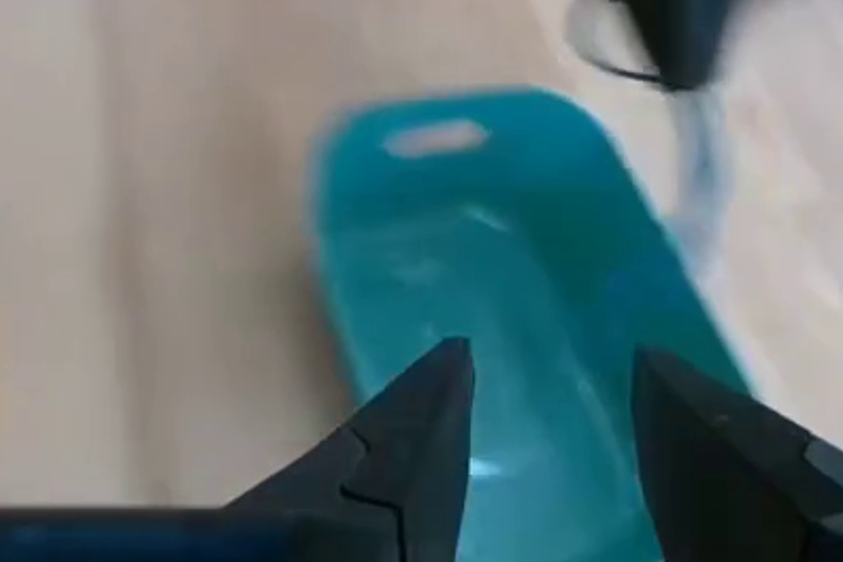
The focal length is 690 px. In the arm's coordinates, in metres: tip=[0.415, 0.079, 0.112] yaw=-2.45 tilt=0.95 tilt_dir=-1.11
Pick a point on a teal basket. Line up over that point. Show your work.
Teal basket: pixel (497, 243)
Spot straight below the gripper: (400, 513)
Gap right in the picture ~ 0.029 m
Gap up in the picture ~ 0.099 m
Picture right, in the arm's axes = (cos(yaw), sin(yaw)) = (cos(-2.45), sin(-2.45)) = (-0.770, -0.638)
Picture up, in the arm's axes = (-sin(yaw), cos(yaw)) = (0.638, -0.770)
Move = gap right * picture right + gap up * picture up = 0.029 * (-0.770, -0.638) + 0.099 * (0.638, -0.770) = (0.041, -0.095) m
New position = tip + move = (0.415, 0.079) + (0.041, -0.095) = (0.456, -0.016) m
Distance to move = sqrt(0.041**2 + (-0.095)**2) = 0.103 m
Lined up before the move (within 0.02 m)? 0.103 >= 0.02, so no
